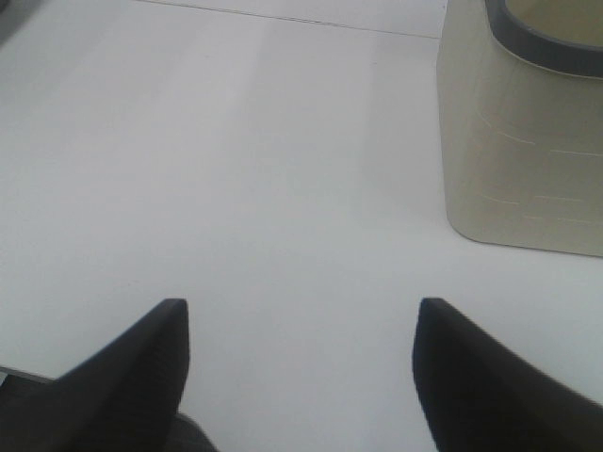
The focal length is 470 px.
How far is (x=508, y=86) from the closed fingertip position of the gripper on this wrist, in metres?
0.26

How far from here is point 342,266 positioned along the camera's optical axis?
0.41m

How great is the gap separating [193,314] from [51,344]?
0.11 m

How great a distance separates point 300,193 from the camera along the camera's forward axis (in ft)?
1.53

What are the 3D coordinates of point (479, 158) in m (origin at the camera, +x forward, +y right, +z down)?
(0.368, 0.138, -0.040)

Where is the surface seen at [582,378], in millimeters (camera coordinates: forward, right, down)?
(353, 209, 125)

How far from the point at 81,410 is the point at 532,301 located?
1.299 ft

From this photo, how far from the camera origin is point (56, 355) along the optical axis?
1.196 ft

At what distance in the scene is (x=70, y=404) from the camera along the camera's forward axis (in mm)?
71

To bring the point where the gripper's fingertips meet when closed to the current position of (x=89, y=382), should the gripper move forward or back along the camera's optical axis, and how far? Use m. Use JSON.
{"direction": "back", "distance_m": 0.042}

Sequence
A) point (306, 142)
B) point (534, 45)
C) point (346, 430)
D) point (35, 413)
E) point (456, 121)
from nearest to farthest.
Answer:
point (35, 413) < point (534, 45) < point (346, 430) < point (456, 121) < point (306, 142)

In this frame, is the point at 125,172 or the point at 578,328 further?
the point at 125,172

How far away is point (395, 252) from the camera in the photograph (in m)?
0.42

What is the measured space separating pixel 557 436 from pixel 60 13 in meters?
0.79

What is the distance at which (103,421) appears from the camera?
7.1cm

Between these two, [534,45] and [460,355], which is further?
[534,45]

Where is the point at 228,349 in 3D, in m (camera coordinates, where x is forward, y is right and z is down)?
(0.367, -0.057, 0.109)

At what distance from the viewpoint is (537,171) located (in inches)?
13.81

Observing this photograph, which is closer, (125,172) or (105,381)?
(105,381)

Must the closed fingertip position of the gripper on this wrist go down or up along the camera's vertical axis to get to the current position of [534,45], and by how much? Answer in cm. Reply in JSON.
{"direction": "up", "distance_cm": 12.8}

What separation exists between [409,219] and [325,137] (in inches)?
5.43

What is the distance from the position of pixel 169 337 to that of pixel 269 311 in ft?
0.95

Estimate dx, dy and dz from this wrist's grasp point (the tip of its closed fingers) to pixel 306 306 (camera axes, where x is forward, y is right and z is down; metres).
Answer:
(0.270, 0.004, 0.049)

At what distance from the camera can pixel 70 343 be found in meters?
0.37

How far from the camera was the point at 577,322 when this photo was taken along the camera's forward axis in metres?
0.38

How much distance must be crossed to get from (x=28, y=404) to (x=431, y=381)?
0.264 feet

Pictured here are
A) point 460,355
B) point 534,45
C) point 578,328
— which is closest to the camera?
point 460,355
